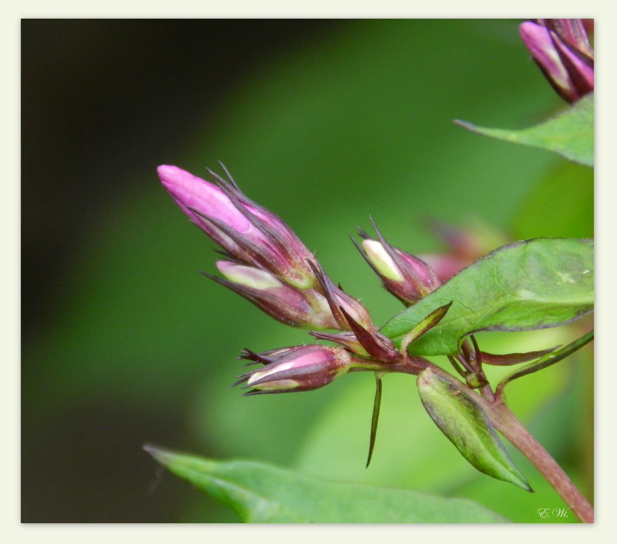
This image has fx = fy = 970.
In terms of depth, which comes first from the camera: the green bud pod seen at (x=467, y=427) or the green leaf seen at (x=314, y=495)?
green bud pod
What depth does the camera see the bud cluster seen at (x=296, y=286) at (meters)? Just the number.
0.091
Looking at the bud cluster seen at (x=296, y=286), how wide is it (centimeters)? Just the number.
1.8
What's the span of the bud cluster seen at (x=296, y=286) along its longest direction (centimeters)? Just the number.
3.1
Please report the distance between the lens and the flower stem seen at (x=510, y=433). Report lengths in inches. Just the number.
3.5
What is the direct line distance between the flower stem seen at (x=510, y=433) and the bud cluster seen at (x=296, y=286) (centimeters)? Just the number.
2.4
